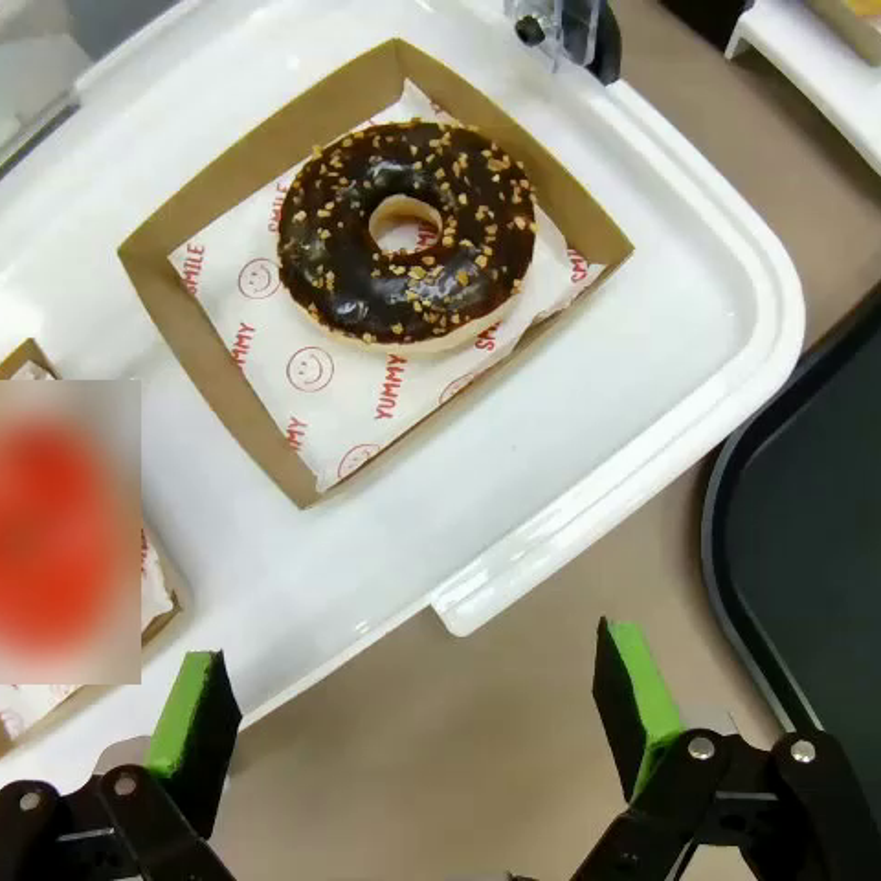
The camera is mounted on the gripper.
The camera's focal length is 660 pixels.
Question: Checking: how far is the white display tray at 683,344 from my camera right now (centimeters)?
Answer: About 22.2 cm from the camera.

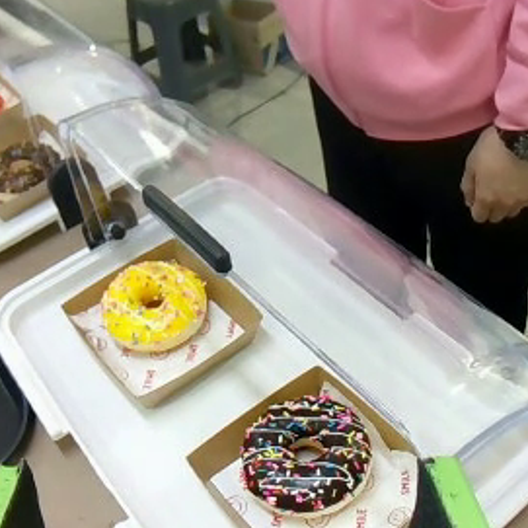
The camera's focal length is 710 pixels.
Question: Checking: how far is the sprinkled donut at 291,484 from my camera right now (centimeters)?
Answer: About 48.4 cm from the camera.

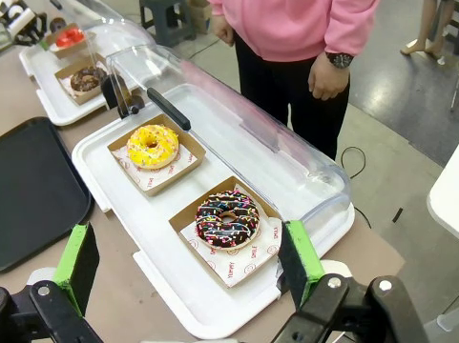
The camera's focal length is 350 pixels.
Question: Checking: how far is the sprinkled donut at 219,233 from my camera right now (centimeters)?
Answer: About 48.4 cm from the camera.

